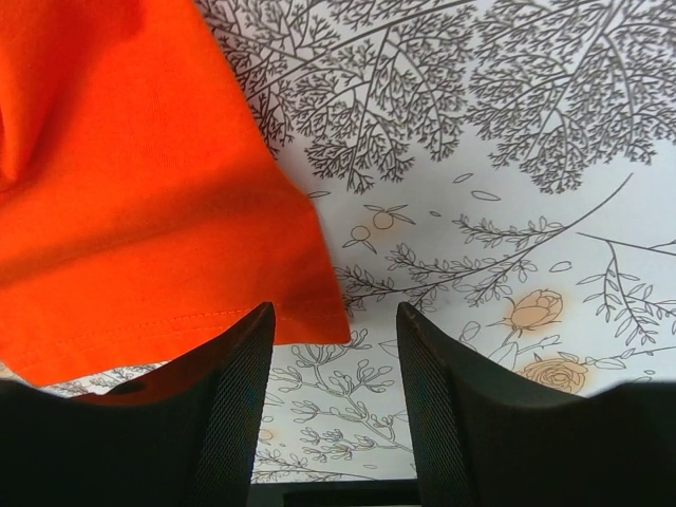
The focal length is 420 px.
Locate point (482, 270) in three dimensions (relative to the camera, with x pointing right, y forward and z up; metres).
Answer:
(0.050, 0.144, -0.004)

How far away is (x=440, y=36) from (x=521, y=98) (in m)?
0.028

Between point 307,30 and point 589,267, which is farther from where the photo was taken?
point 589,267

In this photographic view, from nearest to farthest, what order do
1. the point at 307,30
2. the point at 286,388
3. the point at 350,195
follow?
the point at 307,30, the point at 350,195, the point at 286,388

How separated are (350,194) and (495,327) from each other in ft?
0.253

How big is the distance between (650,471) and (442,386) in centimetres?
5.0

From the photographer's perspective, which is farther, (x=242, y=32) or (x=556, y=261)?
(x=556, y=261)

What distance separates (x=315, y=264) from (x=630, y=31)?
11.0 centimetres

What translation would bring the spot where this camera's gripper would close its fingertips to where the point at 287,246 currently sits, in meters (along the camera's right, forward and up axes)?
(-0.016, -0.004, 0.023)

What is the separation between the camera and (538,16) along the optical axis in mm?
102

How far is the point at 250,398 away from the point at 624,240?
0.125m

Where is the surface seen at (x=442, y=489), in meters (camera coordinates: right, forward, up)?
(0.021, 0.083, -0.046)

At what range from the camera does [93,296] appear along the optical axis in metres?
0.165

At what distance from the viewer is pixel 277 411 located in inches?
7.80

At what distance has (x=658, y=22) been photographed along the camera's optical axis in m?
0.101

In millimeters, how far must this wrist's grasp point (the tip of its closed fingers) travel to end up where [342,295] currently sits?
9

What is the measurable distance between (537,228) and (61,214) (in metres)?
0.160

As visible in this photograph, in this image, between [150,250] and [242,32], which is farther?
[150,250]

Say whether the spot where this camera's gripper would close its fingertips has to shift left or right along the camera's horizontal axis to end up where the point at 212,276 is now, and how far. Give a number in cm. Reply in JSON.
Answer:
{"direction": "left", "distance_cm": 4.5}

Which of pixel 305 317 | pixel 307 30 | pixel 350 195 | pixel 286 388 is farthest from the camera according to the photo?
pixel 286 388

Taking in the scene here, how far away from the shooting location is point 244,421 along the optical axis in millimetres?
100

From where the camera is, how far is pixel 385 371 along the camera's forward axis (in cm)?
17.6

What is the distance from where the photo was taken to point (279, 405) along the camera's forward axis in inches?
7.70

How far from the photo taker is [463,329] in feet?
0.524

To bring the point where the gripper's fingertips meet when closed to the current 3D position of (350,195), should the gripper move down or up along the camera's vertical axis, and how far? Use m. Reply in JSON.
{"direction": "up", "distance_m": 0.039}

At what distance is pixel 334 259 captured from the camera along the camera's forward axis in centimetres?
14.8

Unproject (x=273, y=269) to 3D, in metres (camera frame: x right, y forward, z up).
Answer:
(-0.024, 0.150, -0.004)
